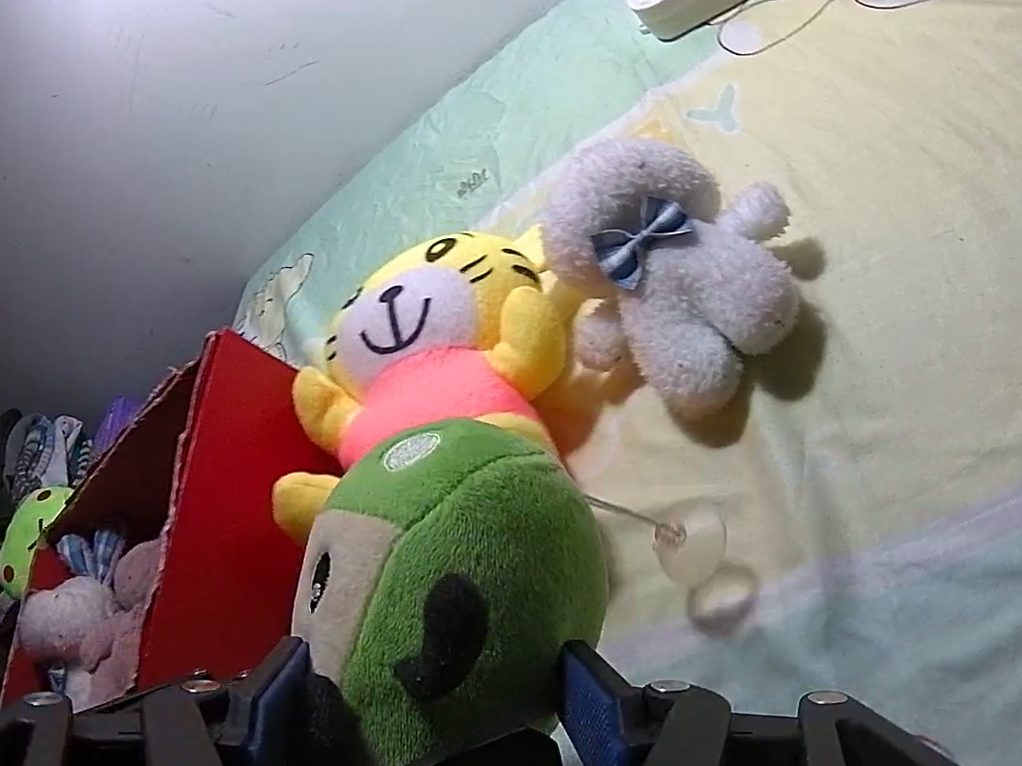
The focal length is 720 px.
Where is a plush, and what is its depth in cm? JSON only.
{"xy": [453, 583], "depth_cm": 12.7}
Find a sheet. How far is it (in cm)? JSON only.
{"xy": [968, 237], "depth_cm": 20.1}
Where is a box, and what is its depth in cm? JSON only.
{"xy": [231, 528], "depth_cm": 30.2}
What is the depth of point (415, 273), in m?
0.332
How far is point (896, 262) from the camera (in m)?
0.224
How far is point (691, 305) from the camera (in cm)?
25.3
